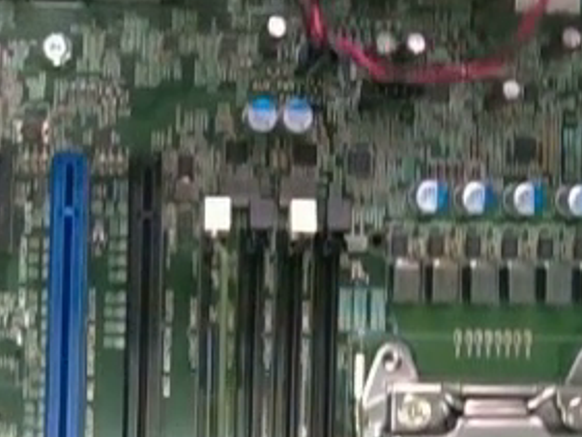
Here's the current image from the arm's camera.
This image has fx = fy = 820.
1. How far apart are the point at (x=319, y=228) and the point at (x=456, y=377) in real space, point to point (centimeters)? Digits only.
6
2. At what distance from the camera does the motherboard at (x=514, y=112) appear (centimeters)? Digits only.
23
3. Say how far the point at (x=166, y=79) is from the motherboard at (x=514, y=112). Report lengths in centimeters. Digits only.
10
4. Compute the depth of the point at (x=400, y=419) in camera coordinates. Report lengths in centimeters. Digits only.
23
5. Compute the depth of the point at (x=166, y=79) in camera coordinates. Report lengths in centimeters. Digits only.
22
